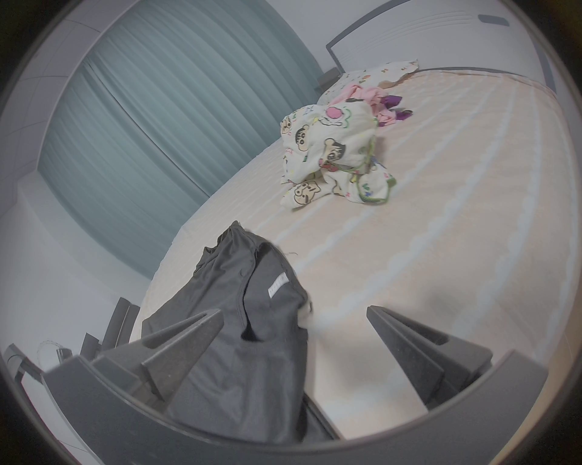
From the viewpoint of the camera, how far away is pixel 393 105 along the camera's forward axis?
0.949ft

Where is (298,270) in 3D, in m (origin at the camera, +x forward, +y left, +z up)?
(0.192, -0.010, -0.047)

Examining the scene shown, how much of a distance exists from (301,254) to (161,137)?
1744 mm

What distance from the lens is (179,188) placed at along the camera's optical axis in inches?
53.75

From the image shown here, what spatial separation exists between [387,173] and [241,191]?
56.5cm

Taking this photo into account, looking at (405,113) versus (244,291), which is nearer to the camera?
(244,291)

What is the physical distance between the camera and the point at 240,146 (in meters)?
1.335

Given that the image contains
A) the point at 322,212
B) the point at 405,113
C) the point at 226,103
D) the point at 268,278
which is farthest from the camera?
the point at 226,103

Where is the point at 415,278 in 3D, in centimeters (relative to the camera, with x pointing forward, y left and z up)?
(10.8, -10.5, -3.9)

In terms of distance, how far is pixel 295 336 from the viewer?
0.131m

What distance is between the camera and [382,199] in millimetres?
169

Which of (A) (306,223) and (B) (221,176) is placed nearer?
(A) (306,223)

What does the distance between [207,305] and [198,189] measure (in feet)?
5.036

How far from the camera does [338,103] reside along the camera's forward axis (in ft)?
0.638

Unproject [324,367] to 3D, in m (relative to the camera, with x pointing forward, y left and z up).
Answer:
(0.105, -0.028, -0.112)

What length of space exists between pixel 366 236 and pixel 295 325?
12.1cm

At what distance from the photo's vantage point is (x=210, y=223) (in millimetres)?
601

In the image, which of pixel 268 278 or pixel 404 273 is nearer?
pixel 404 273

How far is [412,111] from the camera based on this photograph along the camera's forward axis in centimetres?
26.4

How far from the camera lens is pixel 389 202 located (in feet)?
0.567

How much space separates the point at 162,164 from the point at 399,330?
1.870 m

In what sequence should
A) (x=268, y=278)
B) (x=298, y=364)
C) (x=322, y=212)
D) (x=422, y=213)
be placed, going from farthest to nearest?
(x=322, y=212)
(x=268, y=278)
(x=422, y=213)
(x=298, y=364)

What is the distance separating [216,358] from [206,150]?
1.604m
